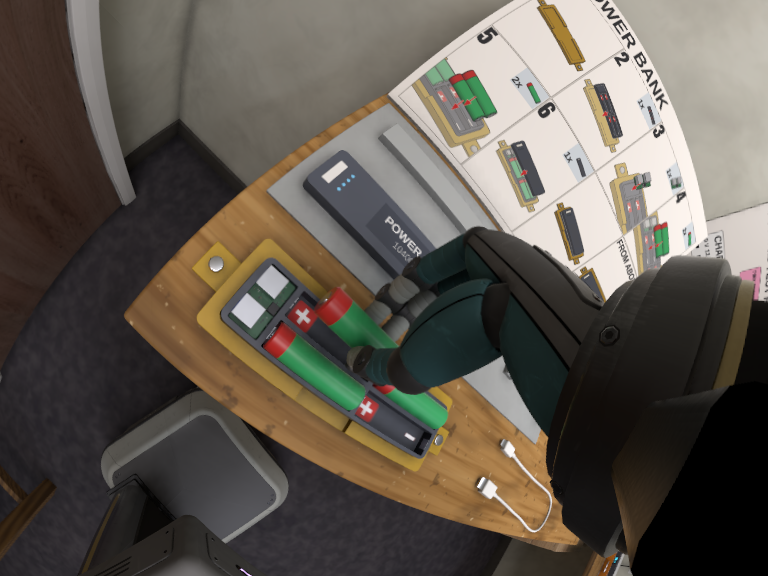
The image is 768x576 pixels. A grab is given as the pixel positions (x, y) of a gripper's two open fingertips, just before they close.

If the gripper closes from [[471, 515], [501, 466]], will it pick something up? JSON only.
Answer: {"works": true}

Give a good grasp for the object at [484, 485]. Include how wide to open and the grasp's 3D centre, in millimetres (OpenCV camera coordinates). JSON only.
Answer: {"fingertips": [[477, 508], [499, 475]], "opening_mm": 44, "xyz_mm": [110, 214, 247]}

